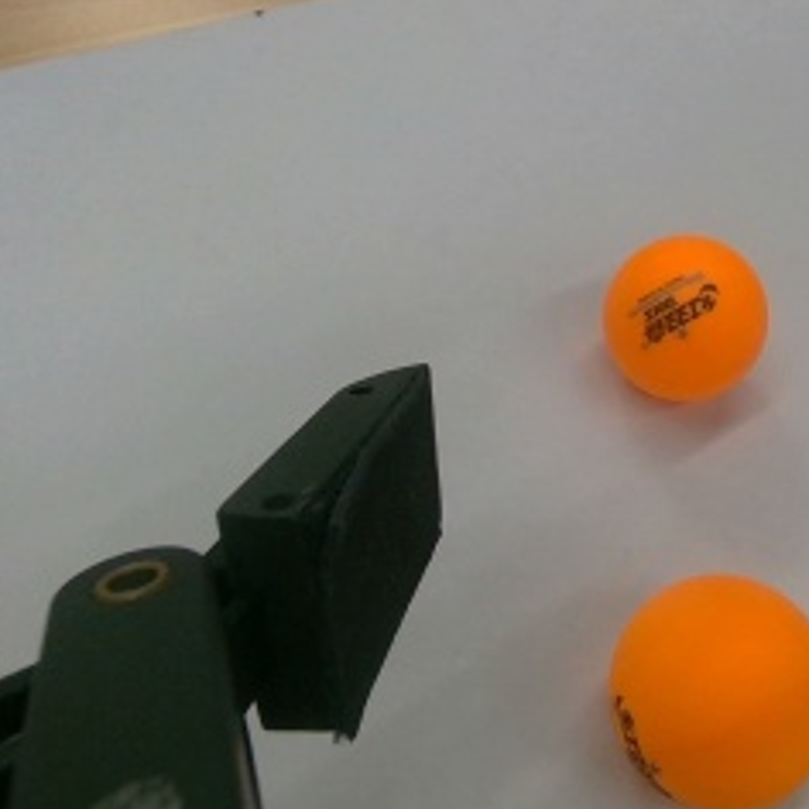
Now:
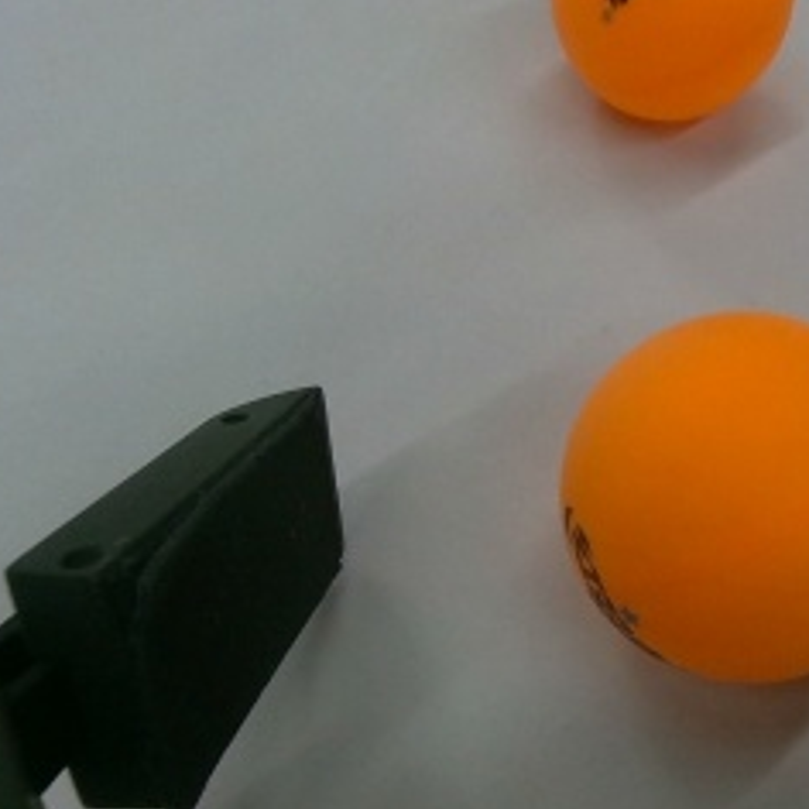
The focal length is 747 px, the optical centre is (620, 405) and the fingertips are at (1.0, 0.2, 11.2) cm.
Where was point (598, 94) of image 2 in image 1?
[626, 375]
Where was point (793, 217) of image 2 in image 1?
[759, 475]
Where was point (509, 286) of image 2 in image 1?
[561, 515]
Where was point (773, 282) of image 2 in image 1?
[744, 524]
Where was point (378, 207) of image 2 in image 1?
[470, 447]
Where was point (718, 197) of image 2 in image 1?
[708, 455]
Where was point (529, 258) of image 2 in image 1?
[575, 495]
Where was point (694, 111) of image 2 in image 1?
[697, 394]
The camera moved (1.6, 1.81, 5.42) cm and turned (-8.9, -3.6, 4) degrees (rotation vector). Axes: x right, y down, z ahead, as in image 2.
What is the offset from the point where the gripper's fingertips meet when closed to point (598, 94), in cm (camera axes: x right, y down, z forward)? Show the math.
In image 1: (626, 375)
Lens distortion: small
With the camera's turn undone = (626, 375) rotated by (8.9, 3.6, -4) degrees = (667, 255)
Disparity in y = 255 - 94 = 161 px
Pixels from centre = 255 - 405 = -150 px
Depth = (focal length · move down - pixels from centre · move ahead) / disparity = (747 · 1.81 - (-150) · 5.42) / 161 = (1352.07 - (-813)) / 161 = 2165.07 / 161 = 13.4 cm
Right of the camera = (x - centre x) · depth / focal length = (598 - 620) · 13.4 / 747 = -0.4 cm
Down from the camera = (y - centre y) · depth / focal length = (94 - 405) · 13.4 / 747 = -5.6 cm
From the fingertips = (right, down, depth) - fingertips = (-0.4, -5.6, 13.4) - (1.0, 0.2, 11.2) = (-1.4, -5.8, 2.2) cm
Would the fingertips close on that exact spot? no
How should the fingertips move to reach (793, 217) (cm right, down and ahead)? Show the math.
In image 1: (759, 475)
Lens distortion: small
With the camera's turn undone = (759, 475) rotated by (8.9, 3.6, -4) degrees = (809, 347)
Disparity in y = 347 - 217 = 130 px
Pixels from centre = 347 - 405 = -58 px
Depth = (focal length · move down - pixels from centre · move ahead) / disparity = (747 · 1.81 - (-58) · 5.42) / 130 = (1352.07 - (-314.36)) / 130 = 1666.43 / 130 = 12.8 cm
Right of the camera = (x - centre x) · depth / focal length = (793 - 620) · 12.8 / 747 = 3.0 cm
Down from the camera = (y - centre y) · depth / focal length = (217 - 405) · 12.8 / 747 = -3.2 cm
From the fingertips = (right, down, depth) - fingertips = (3.0, -3.2, 12.8) - (1.0, 0.2, 11.2) = (2.0, -3.4, 1.6) cm
Would the fingertips close on that exact spot? no
